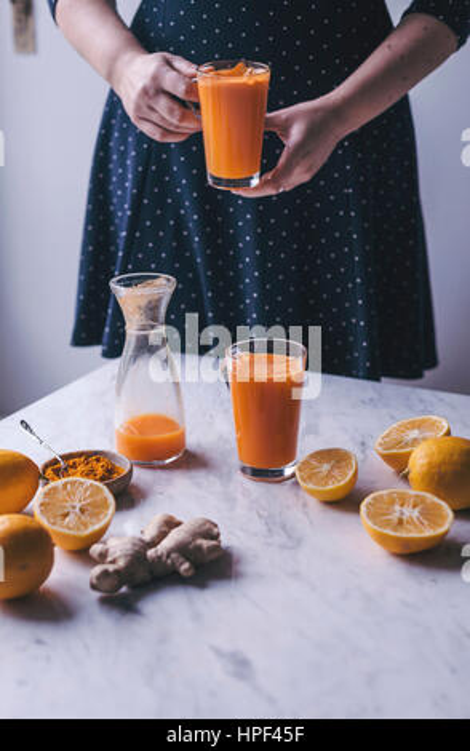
Query: The bowl of turmeric powder near [91, 468] length?
(a) 79 mm (b) 112 mm
Result: a
Query: To grasp the halved lemon near [406, 520], what opening width is needed?
(a) 32 mm (b) 22 mm (c) 71 mm (d) 48 mm
Result: c
Query: How long does the ginger root measure from end to end?
(a) 104 mm (b) 217 mm
Result: a
Query: How wide is the glass of carrot juice near [266, 405], for grasping purposes?
(a) 107 mm (b) 186 mm (c) 35 mm (d) 61 mm
Result: d
Query: Give me a length estimate for the glass carafe near [147, 374].
(a) 290 mm (b) 179 mm (c) 471 mm (d) 765 mm
Result: b
